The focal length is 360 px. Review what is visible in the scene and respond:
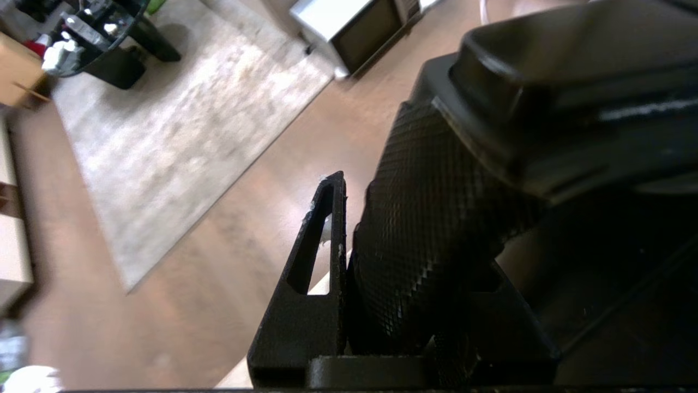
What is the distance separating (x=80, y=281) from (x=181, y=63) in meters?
1.53

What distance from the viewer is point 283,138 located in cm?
182.4

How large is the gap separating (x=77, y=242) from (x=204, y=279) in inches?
43.66

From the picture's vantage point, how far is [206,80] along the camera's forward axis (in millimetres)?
2256

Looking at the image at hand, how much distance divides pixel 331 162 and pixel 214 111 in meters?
0.95

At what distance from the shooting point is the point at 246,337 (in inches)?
59.46

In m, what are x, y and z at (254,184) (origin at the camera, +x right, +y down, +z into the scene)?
(-0.482, -0.084, 1.793)

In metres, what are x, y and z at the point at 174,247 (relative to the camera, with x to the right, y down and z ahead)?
(-0.921, 0.247, 1.852)

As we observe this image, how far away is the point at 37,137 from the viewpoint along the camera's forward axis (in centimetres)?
284.5

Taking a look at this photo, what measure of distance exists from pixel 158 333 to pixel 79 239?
0.98 meters

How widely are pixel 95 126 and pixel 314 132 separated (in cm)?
187.6

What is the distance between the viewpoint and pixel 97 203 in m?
2.23

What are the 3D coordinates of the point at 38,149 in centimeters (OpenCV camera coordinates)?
(-245.3, -40.5, 277.6)

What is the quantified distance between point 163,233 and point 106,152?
959mm

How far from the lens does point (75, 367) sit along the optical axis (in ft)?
6.01

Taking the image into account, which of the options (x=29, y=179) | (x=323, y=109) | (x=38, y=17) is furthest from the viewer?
(x=38, y=17)

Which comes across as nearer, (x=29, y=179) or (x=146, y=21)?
(x=146, y=21)

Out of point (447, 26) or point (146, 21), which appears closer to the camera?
point (447, 26)

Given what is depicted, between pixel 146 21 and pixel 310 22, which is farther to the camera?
pixel 146 21

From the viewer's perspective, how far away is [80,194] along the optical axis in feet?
7.70

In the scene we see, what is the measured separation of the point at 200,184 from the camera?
1.94m

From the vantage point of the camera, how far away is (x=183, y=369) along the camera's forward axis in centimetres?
157.7

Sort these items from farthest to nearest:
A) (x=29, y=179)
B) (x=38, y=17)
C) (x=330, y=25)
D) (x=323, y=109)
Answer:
(x=38, y=17) > (x=29, y=179) > (x=323, y=109) > (x=330, y=25)
